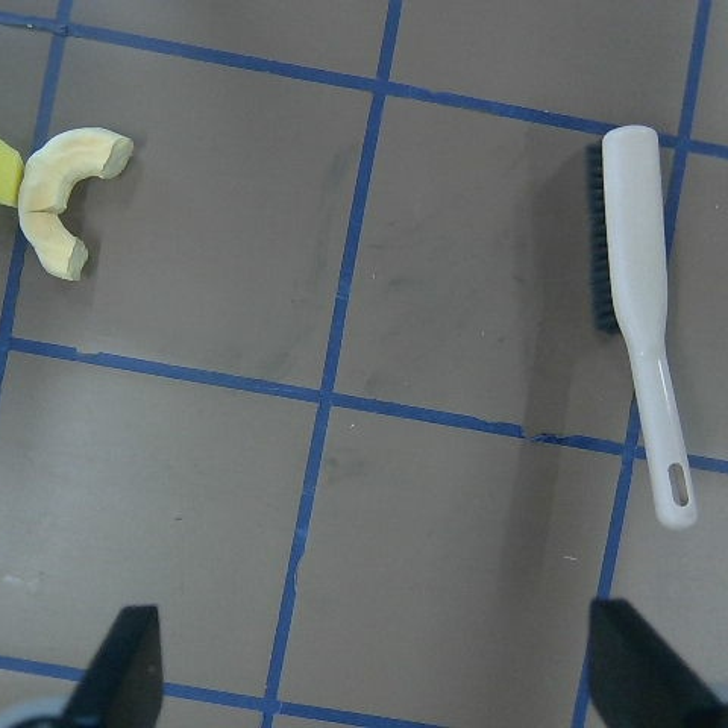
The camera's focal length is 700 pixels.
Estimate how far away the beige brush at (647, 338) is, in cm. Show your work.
Real span: about 27.7 cm
Opposite edges: (625, 126), (667, 527)
Apparent span = sqrt((667 - 625)^2 + (527 - 126)^2) = 403 px
Distance from the camera = focal length * real span / apparent span = 700 * 27.7 / 403 = 48.1 cm
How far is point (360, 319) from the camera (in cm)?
53.5
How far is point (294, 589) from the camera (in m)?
0.537
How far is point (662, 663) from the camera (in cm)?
11.8
